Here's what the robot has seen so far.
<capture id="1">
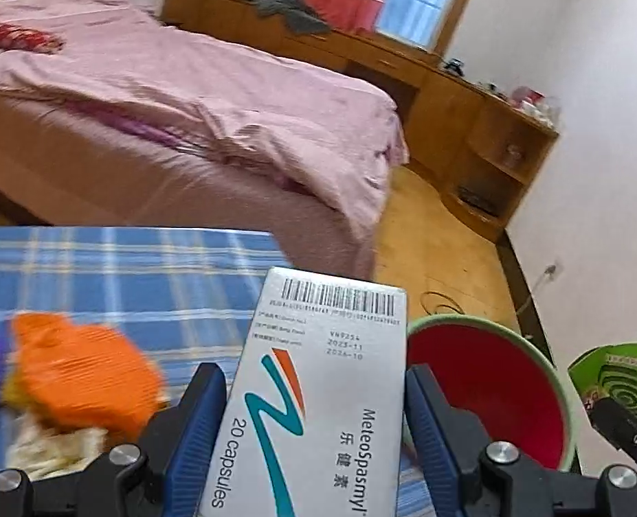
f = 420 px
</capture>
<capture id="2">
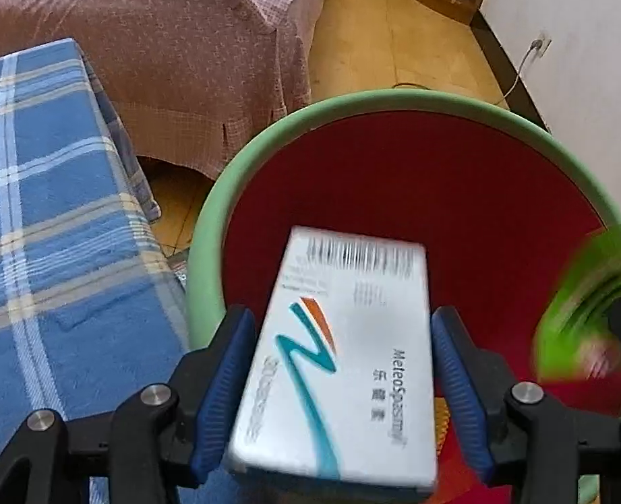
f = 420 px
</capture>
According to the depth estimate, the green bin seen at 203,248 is 0.15 meters from the camera.
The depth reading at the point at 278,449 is 0.08 meters.
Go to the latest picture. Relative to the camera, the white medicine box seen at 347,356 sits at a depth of 0.10 meters.
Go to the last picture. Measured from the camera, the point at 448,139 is 0.25 meters away.
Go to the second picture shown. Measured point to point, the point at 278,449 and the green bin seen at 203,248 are 0.09 meters apart.
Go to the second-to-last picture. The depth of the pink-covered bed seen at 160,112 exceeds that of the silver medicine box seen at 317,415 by 0.82 meters.
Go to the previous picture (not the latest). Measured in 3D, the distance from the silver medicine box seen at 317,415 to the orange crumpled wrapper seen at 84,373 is 0.20 meters.
